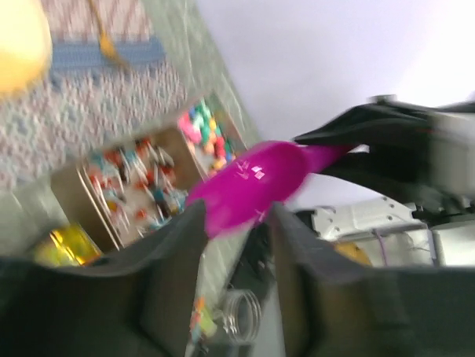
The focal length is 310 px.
Input: Teleop check — nudging the hand 1.8 in forward, would it still be short of the purple scoop @ (271, 171)?
Output: yes
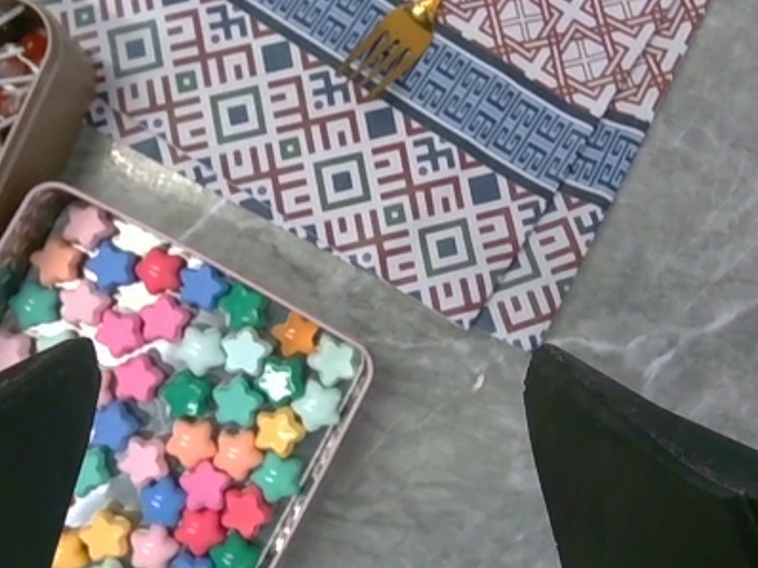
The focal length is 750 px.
Input: Teleop check — nudging the hand 4 in forward, would it still be short of the fork @ (391, 50)?
Output: yes
